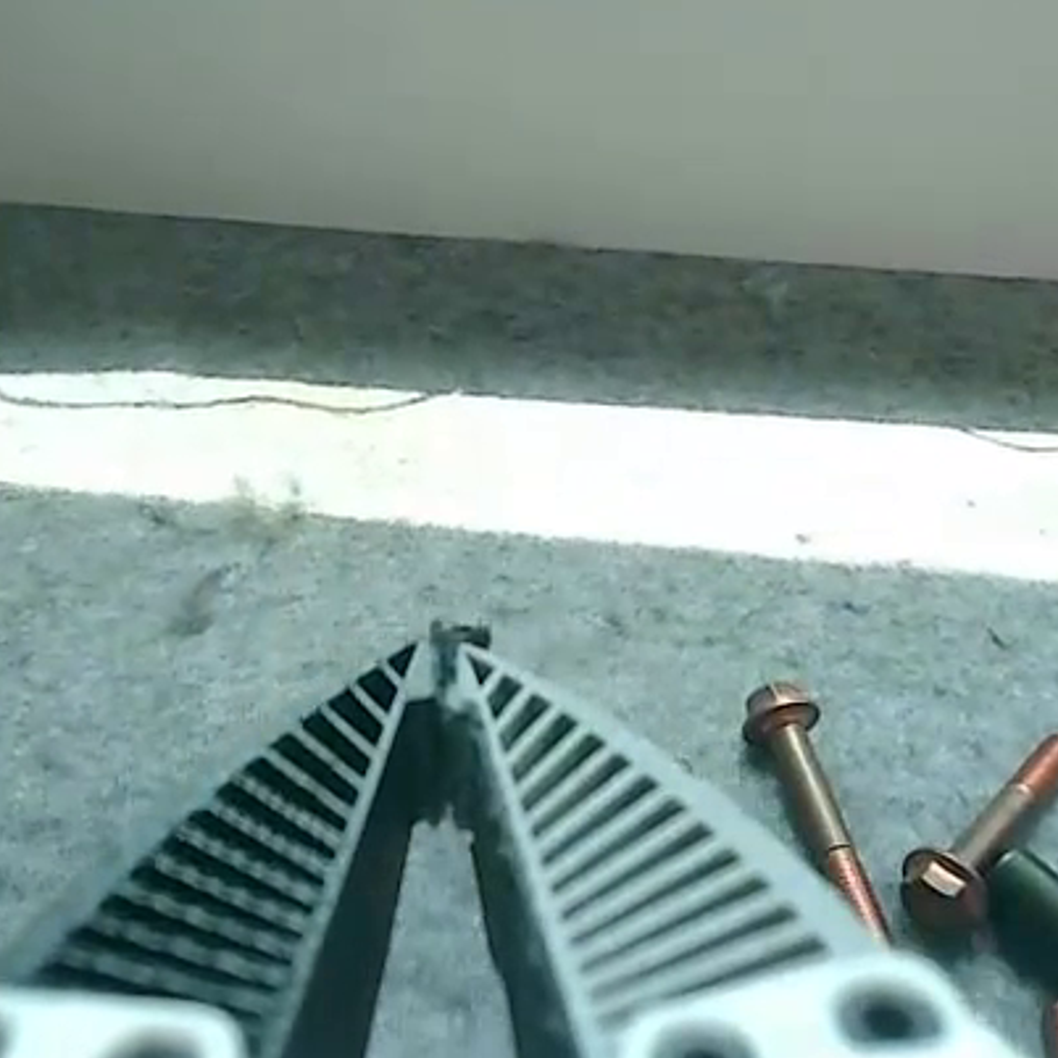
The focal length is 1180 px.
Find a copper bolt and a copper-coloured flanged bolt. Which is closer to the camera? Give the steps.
Copper bolt: pixel (785, 711), depth ≈ 30.6 cm
Copper-coloured flanged bolt: pixel (943, 893), depth ≈ 27.0 cm
Compare the depths: 27.0 < 30.6
Answer: copper-coloured flanged bolt
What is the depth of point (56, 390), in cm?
40.6
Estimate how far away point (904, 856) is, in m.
0.293
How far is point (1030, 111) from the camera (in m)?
0.473
